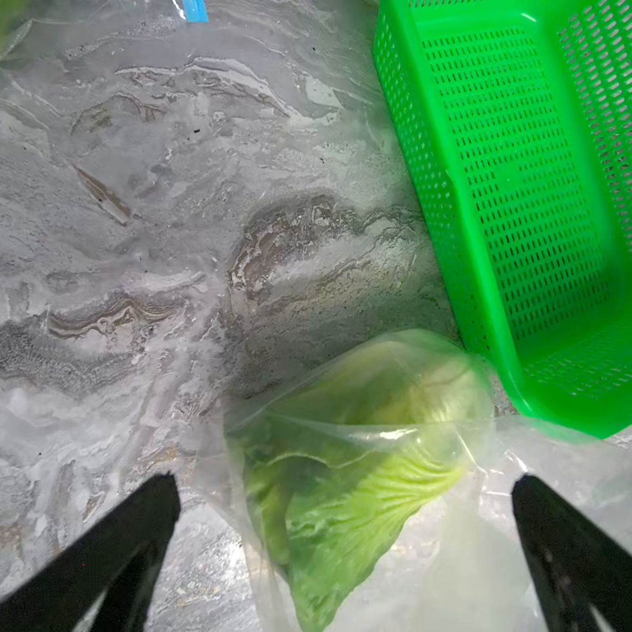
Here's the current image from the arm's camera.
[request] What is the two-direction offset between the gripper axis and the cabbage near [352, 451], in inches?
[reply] right 0.1 inches, then down 2.9 inches
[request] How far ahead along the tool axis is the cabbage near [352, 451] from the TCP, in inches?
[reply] 3.1 inches
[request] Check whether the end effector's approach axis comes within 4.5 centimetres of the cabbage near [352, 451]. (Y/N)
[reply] N
